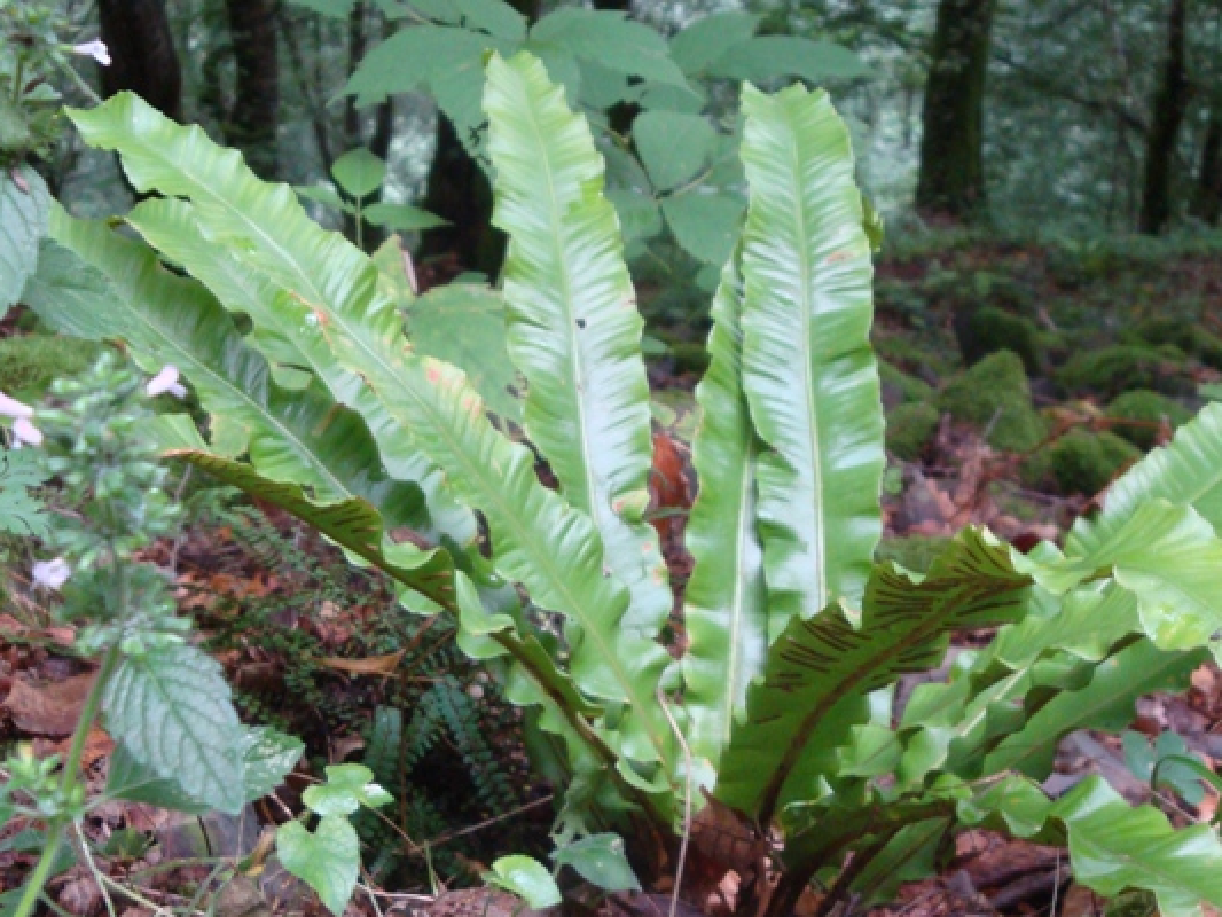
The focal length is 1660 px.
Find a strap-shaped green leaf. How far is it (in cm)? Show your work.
Location: (406, 393)
Edge pixels: (131, 95), (672, 755)
Size in the image = √((672 - 131)² + (755 - 95)²) = 853 px
True size ≈ 37.0 cm
Distance = focal length × true size / size in the image = 1660 × 37.0 / 853 = 72.0 cm
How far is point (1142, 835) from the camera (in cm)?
59.0
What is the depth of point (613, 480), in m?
0.760
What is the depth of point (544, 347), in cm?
76.9
